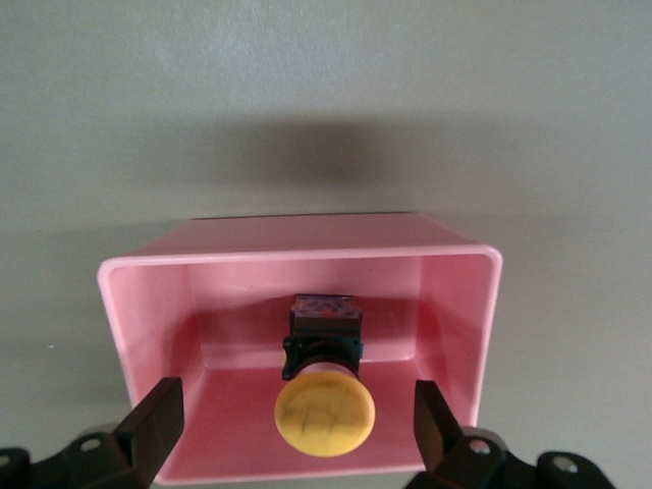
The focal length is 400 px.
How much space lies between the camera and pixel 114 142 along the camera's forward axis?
0.617 ft

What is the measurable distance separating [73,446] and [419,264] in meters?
0.171

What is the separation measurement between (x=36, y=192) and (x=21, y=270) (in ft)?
0.149

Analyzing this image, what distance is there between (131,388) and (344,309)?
0.340 feet

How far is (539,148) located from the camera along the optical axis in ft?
0.663

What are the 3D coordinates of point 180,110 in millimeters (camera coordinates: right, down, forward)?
(-70, -64, 185)

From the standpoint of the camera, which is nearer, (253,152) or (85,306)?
(253,152)

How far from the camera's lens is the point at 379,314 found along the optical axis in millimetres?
229

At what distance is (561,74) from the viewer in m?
0.190

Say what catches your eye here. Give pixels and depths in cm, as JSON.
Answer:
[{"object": "yellow button", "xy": [324, 413], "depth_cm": 14.8}]

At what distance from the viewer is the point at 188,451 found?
185 millimetres

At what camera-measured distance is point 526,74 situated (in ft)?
0.621

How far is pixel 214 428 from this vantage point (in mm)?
197

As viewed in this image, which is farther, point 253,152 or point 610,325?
point 610,325

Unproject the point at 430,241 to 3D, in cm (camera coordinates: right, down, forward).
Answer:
(3.9, -0.2, 15.1)

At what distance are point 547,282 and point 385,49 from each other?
0.523ft

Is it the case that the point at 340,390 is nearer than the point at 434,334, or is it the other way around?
the point at 340,390

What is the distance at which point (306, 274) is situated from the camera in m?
0.218
